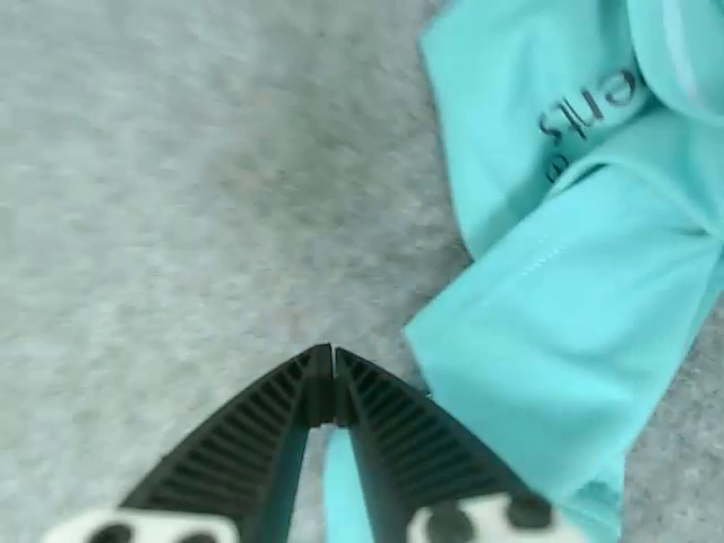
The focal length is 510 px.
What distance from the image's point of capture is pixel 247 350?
9.41 inches

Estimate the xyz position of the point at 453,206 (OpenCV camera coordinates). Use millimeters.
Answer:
(40, -28, 220)

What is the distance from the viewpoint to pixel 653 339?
6.96 inches

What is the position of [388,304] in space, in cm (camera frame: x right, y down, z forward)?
(1.3, 1.4, 22.6)

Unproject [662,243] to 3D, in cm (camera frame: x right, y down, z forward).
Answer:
(10.2, -1.0, 17.3)

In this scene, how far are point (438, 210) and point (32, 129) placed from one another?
20.6cm

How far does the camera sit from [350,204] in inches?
8.99

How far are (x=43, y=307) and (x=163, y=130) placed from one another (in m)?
0.108

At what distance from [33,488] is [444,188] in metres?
0.255

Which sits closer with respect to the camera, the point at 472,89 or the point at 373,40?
the point at 472,89

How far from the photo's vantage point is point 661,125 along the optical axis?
17.5 cm

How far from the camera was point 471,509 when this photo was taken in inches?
2.99

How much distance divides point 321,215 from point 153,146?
8.9 centimetres

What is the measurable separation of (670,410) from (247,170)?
20.7cm

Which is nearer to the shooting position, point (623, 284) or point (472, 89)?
point (623, 284)

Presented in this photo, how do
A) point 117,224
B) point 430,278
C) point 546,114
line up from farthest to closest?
point 117,224, point 430,278, point 546,114

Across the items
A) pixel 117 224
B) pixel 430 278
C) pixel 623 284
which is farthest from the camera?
pixel 117 224

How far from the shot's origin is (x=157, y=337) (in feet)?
0.811

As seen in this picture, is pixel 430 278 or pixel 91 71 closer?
pixel 430 278

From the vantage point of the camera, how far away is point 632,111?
188 millimetres

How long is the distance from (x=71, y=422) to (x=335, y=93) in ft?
0.677

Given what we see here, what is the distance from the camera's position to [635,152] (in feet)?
0.555

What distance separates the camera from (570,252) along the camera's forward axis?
0.177 meters
